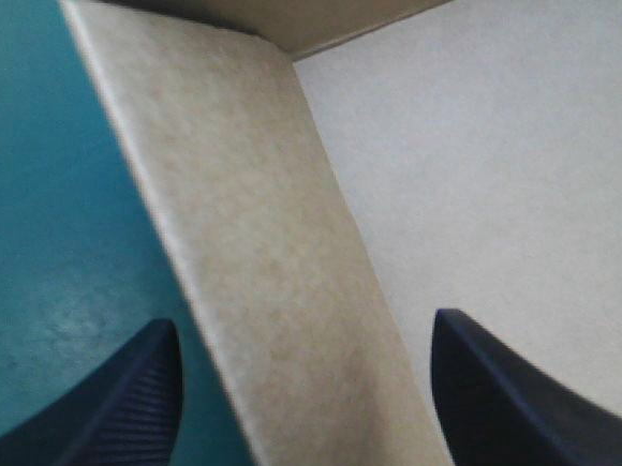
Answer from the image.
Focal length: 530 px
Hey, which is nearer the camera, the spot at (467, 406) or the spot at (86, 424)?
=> Of the two, the spot at (467, 406) and the spot at (86, 424), the one nearest the camera is the spot at (86, 424).
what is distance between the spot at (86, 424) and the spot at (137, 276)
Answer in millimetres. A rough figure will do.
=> As the crow flies, the spot at (86, 424) to the spot at (137, 276) is 123 mm.
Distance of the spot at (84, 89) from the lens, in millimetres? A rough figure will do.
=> From where the picture was taken, the spot at (84, 89) is about 186 mm away.
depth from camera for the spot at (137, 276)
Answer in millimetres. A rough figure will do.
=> In this image, the depth of the spot at (137, 276) is roughly 195 mm.
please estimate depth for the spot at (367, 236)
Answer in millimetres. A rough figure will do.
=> The estimated depth of the spot at (367, 236) from the camera is 191 mm.
